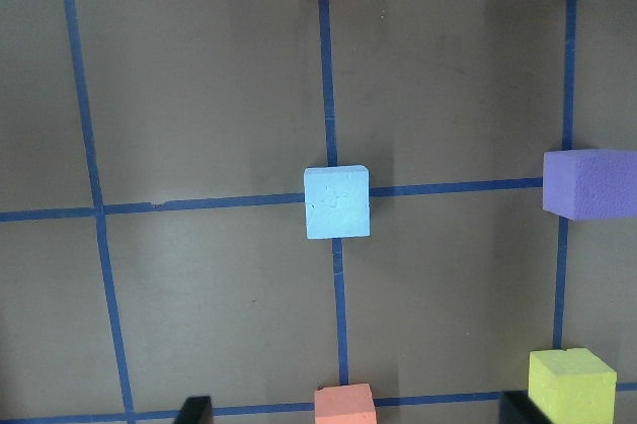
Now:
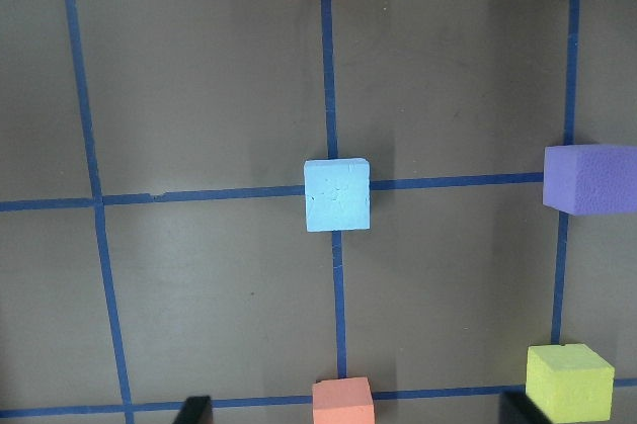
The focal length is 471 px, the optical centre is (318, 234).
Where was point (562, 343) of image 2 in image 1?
[564, 348]
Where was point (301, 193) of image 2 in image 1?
[301, 201]
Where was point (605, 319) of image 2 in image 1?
[606, 323]
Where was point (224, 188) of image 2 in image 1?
[224, 197]
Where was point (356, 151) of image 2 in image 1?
[356, 158]
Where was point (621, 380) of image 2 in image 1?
[623, 385]
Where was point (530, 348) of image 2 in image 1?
[531, 353]
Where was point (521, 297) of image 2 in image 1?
[522, 302]
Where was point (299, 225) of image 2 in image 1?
[299, 232]
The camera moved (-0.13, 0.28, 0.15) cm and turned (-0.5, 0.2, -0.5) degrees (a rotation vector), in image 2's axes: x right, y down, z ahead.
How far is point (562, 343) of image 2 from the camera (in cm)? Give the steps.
Same point in image 1: (564, 348)
Lens distortion: small
Corrected for the turn = (564, 348) rotated by (0.5, -0.2, 0.5) degrees = (560, 346)
Shift in y = 346 - 343 = 3 px, too small to triangulate
Estimated depth: about 52.0 cm
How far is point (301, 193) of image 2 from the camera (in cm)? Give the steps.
Same point in image 1: (301, 201)
Lens distortion: small
Corrected for the turn = (301, 201) rotated by (0.5, -0.2, 0.5) degrees = (300, 197)
Shift in y = 197 - 193 = 4 px, too small to triangulate
Estimated depth: about 48.6 cm
